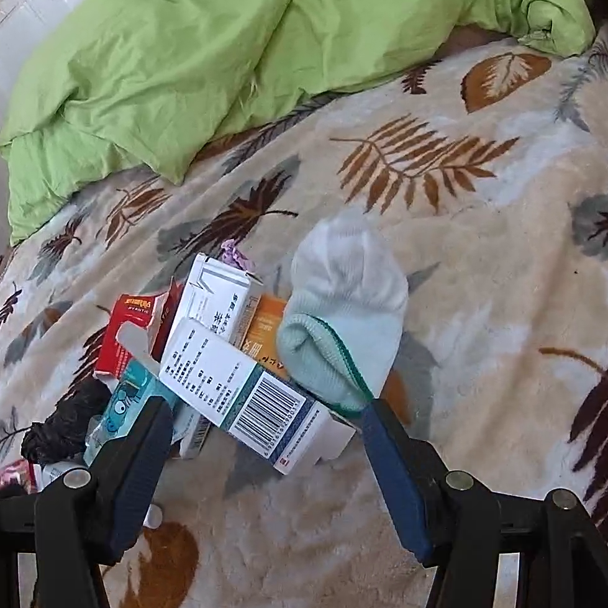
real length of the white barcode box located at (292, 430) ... 8.8cm
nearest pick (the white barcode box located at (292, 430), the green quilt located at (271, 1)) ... the white barcode box
